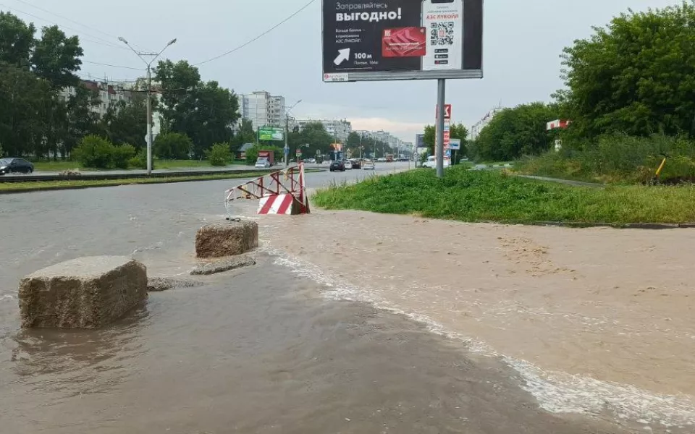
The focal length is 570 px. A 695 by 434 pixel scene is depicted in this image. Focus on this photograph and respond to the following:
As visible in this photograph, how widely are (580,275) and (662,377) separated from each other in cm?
348

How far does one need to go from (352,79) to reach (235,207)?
702 cm

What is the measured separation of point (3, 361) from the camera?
4461 mm

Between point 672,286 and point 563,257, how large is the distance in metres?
2.03

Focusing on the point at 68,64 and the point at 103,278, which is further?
the point at 68,64

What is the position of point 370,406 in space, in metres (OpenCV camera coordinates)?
(0.14, 1.19, 3.58)

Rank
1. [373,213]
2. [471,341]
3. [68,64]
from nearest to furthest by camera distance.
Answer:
[471,341], [373,213], [68,64]

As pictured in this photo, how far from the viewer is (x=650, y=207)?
12.0 meters

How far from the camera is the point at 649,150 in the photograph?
797 inches

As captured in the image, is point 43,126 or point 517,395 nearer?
point 517,395

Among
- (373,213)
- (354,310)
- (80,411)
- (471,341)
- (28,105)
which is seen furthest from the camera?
(28,105)

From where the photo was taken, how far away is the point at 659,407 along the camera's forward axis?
3.59 meters

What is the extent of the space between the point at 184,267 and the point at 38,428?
5.41 metres

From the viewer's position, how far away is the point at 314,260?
9.02m

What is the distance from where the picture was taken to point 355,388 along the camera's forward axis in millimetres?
3854

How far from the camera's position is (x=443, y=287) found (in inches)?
276

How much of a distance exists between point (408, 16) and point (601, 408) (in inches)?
774

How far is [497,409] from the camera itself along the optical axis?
3.55 metres

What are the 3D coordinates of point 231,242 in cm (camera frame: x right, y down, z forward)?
(-191, 42, 937)

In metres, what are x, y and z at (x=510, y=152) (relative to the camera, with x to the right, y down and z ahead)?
(16.62, -6.55, 58.34)

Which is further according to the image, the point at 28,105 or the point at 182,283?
the point at 28,105

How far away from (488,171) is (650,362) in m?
20.7

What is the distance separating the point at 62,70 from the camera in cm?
7375
